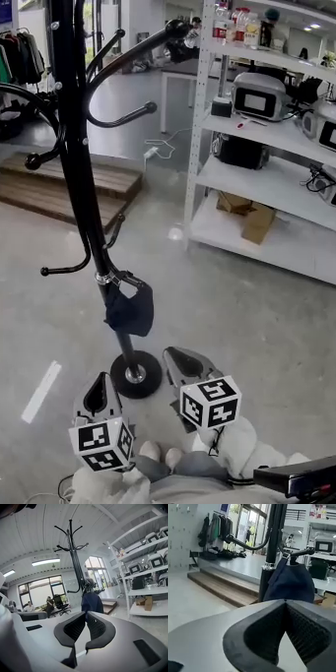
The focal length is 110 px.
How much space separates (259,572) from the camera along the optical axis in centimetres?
292.2

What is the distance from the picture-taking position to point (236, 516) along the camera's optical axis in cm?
427.1

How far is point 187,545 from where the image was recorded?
2.759 meters

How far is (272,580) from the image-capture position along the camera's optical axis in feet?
0.939

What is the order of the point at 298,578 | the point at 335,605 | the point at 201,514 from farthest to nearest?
1. the point at 201,514
2. the point at 335,605
3. the point at 298,578

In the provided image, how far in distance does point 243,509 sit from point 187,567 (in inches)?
141.74

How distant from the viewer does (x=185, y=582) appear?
2.371 metres

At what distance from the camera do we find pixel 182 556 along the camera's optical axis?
9.108ft

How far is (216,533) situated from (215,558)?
2.633ft

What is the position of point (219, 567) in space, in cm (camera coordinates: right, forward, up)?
(-87.2, 295.4, 50.0)

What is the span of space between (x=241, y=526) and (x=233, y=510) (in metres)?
0.851

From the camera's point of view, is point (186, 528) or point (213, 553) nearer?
point (186, 528)

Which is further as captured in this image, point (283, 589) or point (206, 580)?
point (206, 580)

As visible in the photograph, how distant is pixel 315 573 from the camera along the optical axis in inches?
52.37

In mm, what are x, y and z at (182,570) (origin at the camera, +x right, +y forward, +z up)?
(-1909, 2937, 353)

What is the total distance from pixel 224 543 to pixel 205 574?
2287 mm

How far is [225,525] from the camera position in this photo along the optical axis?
345.3 cm

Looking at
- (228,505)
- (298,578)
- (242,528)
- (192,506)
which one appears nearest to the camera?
(298,578)

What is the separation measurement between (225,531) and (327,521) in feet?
11.392

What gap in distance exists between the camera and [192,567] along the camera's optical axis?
3246mm

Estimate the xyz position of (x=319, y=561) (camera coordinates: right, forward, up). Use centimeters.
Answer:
(94.0, 130.2, 32.7)

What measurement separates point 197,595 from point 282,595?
2079mm

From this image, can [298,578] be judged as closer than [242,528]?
Yes
